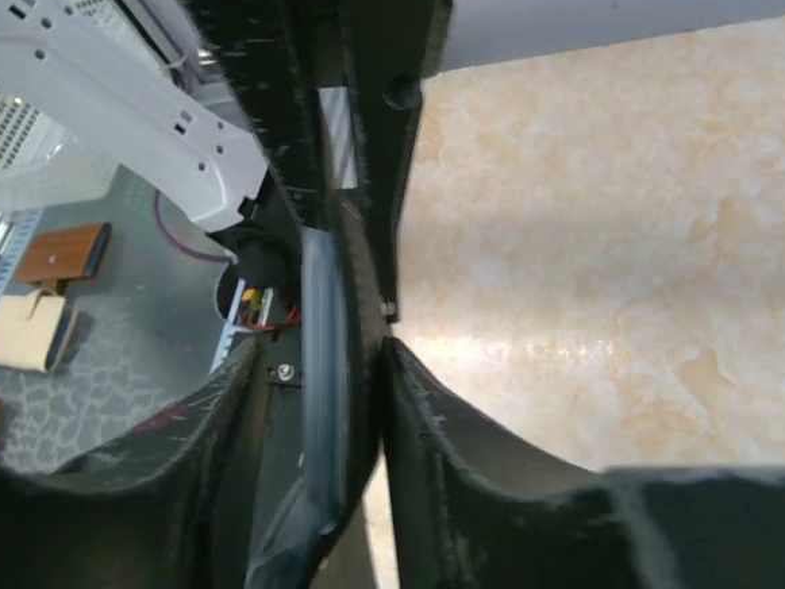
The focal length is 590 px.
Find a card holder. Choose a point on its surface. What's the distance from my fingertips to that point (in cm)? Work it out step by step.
Where the fingertips would meet: pixel (323, 349), depth ≈ 14.9 cm
Card holder: pixel (34, 318), depth ≈ 62.1 cm
Ahead = object depth − fingertip depth = 62.1 − 14.9 = 47.2 cm
Right of the fingertips ≈ -32.2 cm
Down from the fingertips ≈ 3.2 cm
Straight-line distance = √(ahead² + right² + down²) = √(47.2² + (-32.2)² + 3.2²) = 57.2 cm
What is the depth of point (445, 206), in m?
0.528
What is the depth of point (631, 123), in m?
0.495
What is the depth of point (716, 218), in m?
0.428
